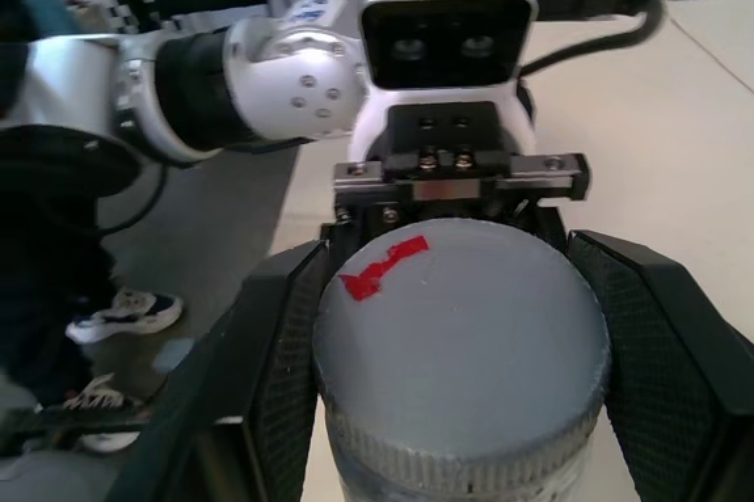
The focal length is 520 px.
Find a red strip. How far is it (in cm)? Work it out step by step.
Location: (365, 285)
Opposite edges: (346, 290), (428, 245)
Size in pixels = √((428 − 346)² + (290 − 245)²) = 94 px
Actual size ≈ 1.7 cm
Distance = focal length × actual size ÷ size in pixels = 520 × 1.7 ÷ 94 = 9.4 cm
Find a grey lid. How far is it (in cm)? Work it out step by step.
Location: (464, 371)
Opposite edges: (315, 356), (609, 356)
Size in pixels = 609 − 315 = 294 px
Actual size ≈ 4.4 cm
Distance = focal length × actual size ÷ size in pixels = 520 × 4.4 ÷ 294 = 7.8 cm
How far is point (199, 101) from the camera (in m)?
0.241
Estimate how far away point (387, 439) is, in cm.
6.9
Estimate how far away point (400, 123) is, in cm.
15.5
